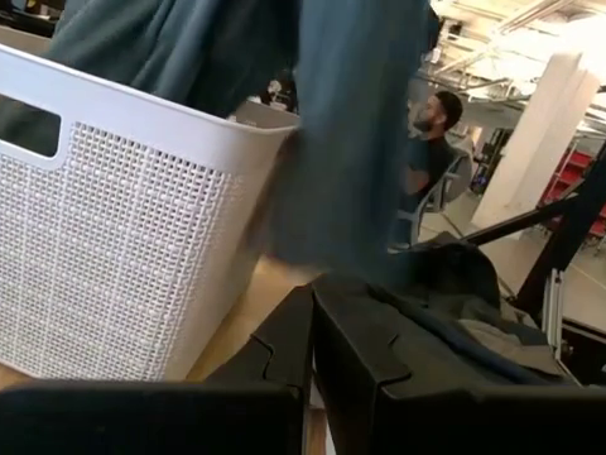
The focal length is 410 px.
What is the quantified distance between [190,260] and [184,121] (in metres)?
0.074

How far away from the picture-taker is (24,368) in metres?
0.270

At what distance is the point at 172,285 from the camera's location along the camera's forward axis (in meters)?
0.225

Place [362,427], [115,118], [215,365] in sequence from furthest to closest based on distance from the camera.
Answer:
1. [215,365]
2. [115,118]
3. [362,427]

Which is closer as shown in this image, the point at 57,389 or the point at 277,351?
the point at 57,389

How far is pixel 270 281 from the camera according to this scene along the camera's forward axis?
0.546 metres

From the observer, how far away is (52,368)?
0.867ft

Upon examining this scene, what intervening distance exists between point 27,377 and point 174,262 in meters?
0.166

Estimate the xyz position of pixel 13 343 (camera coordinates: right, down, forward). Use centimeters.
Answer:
(-20.1, 8.0, 26.4)

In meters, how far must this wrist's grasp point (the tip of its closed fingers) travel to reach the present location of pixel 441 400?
0.068

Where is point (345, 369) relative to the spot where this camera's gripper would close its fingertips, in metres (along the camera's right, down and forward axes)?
(0.007, 0.006, -0.035)

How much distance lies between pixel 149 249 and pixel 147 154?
0.053 metres

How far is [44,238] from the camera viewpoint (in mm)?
229

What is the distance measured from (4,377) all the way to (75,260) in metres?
0.122

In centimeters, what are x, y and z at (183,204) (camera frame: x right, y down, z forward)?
(-6.2, -1.2, 20.7)

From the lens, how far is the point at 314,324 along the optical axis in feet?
0.292

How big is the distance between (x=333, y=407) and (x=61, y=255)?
8.38 inches

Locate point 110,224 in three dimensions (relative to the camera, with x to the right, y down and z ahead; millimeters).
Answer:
(-107, -2, 218)

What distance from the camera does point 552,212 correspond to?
2.124 ft

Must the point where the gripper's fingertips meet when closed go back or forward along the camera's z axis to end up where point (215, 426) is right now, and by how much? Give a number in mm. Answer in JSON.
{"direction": "back", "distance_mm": 76}

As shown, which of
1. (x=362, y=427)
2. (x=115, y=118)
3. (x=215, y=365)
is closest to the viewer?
(x=362, y=427)

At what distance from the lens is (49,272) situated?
0.778 ft

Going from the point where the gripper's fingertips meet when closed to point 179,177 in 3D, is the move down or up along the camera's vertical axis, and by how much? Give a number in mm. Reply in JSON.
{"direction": "up", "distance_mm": 45}

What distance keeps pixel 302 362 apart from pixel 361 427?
1.5 centimetres

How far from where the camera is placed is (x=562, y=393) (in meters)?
0.036

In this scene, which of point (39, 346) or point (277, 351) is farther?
point (39, 346)

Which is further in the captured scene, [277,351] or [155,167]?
[155,167]
